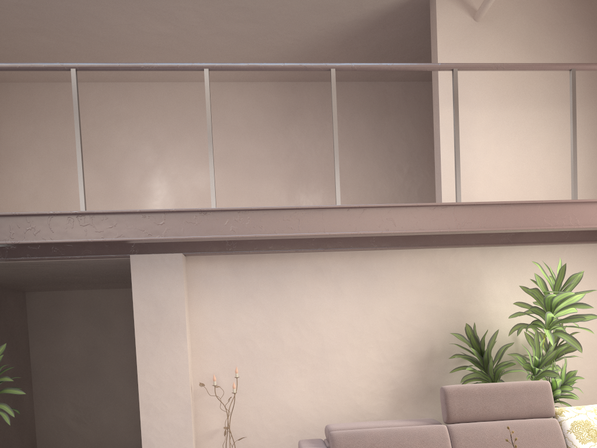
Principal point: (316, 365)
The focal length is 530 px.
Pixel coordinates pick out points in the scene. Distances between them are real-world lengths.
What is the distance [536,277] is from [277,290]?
6.58 ft

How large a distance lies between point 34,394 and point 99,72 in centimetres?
381

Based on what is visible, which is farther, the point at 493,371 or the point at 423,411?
the point at 423,411

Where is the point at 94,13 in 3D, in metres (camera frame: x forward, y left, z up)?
(4.67, 1.96, 3.11)

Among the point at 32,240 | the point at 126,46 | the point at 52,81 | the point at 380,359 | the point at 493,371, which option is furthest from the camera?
the point at 52,81

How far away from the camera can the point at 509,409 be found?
364cm

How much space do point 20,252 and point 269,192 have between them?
9.43 feet

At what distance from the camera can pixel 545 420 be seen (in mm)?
3639

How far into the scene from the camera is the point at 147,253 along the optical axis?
427cm

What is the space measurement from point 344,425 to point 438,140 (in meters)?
2.69

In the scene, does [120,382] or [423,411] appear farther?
[120,382]

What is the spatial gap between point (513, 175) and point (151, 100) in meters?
4.04

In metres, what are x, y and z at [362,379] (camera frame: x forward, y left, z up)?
(4.50, -0.39, -0.12)

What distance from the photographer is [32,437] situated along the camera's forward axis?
6.51 meters

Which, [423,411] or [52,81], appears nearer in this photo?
[423,411]

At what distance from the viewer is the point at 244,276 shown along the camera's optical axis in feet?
14.3

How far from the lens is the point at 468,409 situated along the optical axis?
362 centimetres

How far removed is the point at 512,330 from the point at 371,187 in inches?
113

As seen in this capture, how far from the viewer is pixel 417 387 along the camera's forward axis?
4547 mm

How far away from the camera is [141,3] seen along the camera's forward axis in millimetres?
4556

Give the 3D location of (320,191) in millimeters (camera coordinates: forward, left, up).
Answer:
(6185, -53, 2038)

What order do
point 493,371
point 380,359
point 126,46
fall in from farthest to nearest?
point 126,46, point 380,359, point 493,371

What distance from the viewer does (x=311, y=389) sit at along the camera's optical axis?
4.47 meters
